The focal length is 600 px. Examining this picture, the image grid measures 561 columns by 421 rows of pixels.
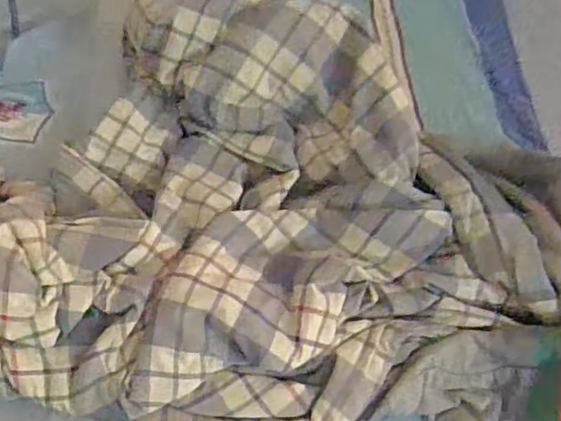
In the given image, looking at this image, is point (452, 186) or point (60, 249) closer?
point (60, 249)

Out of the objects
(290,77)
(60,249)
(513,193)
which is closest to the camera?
(60,249)

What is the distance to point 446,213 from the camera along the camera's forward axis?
80.5 centimetres

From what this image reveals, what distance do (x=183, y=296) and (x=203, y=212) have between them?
0.505 feet

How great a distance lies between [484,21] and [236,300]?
2.290 feet

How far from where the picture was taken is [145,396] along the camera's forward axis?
67.2 cm

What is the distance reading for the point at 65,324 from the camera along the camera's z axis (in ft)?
2.223

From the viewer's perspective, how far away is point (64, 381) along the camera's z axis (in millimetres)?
671

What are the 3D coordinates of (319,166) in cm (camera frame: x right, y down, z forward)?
(4.8, -5.5, 88.4)

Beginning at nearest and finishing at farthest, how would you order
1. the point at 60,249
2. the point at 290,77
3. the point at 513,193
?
the point at 60,249, the point at 513,193, the point at 290,77

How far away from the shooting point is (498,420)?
30.00 inches

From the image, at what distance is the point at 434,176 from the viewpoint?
0.864m

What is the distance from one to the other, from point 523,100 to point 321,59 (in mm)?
351

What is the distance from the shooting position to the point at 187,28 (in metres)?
0.897

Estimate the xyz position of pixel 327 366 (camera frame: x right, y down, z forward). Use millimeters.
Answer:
(56, 190, 723)

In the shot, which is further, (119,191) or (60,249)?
(119,191)

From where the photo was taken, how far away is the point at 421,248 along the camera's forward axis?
2.611 ft

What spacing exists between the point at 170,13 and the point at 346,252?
0.419 m

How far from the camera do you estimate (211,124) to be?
2.932 feet

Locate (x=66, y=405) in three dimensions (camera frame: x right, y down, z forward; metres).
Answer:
(-0.257, 0.233, 0.663)

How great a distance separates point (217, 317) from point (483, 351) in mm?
332

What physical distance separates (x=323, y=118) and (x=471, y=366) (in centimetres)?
39.3
